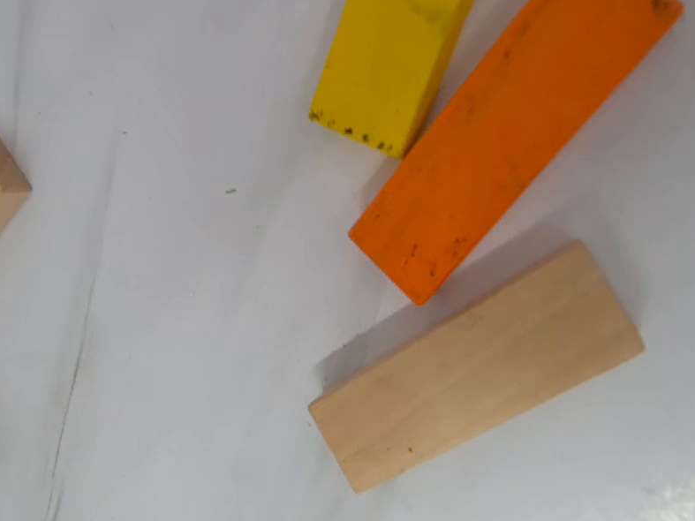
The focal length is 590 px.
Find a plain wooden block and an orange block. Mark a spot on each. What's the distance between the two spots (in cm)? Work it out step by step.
Plain wooden block: at (549, 329), depth ≈ 15.3 cm
Orange block: at (597, 17), depth ≈ 13.8 cm
Difference across the image ≈ 6.9 cm
Depth difference = 15.3 - 13.8 = 1.5 cm
Straight-line distance = sqrt(difference across the image^2 + depth difference^2) = sqrt(6.9^2 + 1.5^2) = 7.1 cm
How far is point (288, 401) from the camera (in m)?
0.20
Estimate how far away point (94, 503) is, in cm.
24.2
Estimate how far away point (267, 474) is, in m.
0.21
